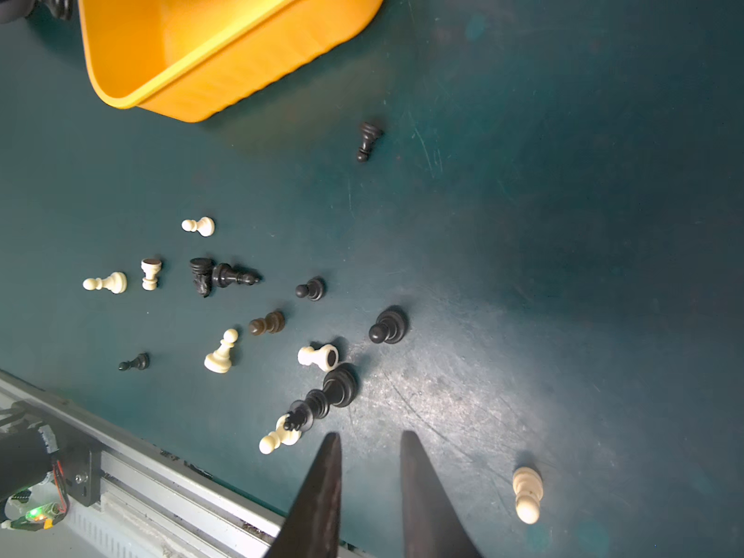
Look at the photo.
Counting pixel columns from the left edge, does the black pawn at (390, 327) sit in a higher-numbered column than the cream-white pawn at (216, 362)?
Answer: yes
Suppose something hits the cream-white pawn at (216, 362) on the side next to the black pawn at (390, 327). Does the cream-white pawn at (216, 362) move left or right in the image?
Answer: left
If you stood in front of the camera looking at it, would the yellow storage box at (194, 74) be on your right?
Answer: yes
